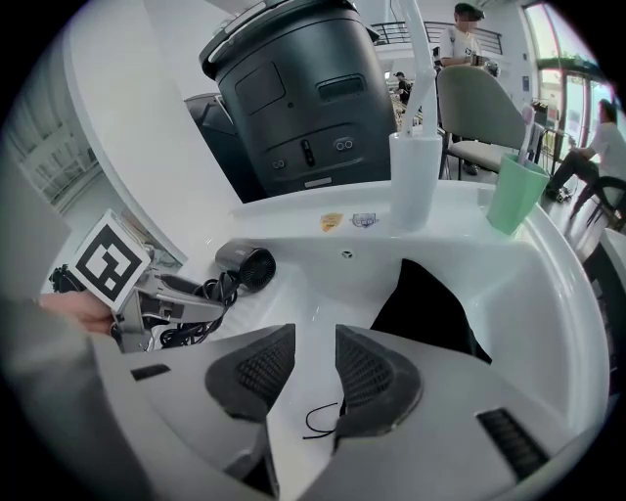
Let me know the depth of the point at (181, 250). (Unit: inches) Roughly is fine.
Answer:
~11 inches.
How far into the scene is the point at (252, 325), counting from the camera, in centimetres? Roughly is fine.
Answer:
~20 centimetres.
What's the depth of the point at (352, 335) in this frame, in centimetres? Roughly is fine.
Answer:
~9 centimetres.
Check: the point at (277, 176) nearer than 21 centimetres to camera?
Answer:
No.
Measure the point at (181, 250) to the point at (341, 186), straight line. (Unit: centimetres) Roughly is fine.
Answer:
~39 centimetres.
